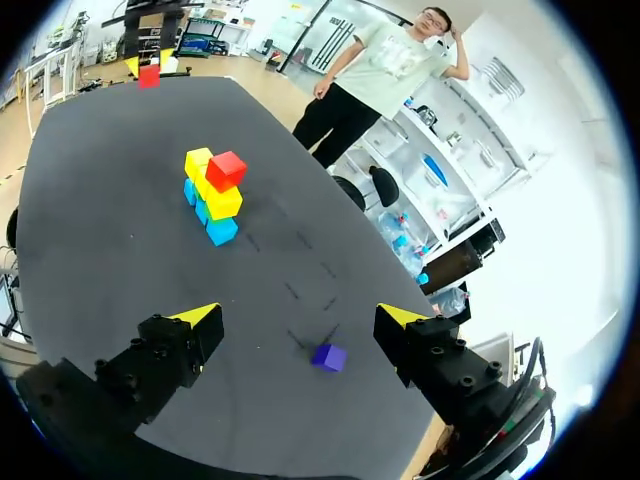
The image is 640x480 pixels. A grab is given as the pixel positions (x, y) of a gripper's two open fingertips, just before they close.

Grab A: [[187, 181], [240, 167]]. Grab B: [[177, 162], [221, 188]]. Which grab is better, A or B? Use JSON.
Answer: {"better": "A", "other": "finger_hits_object"}

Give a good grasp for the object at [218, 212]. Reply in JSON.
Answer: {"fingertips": [[186, 185], [251, 175]]}

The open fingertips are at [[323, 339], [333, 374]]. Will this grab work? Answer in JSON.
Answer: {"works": true}

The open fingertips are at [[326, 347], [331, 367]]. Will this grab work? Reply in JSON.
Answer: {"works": false, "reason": "too_narrow"}

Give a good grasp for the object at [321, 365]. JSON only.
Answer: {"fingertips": [[306, 348], [343, 368]]}

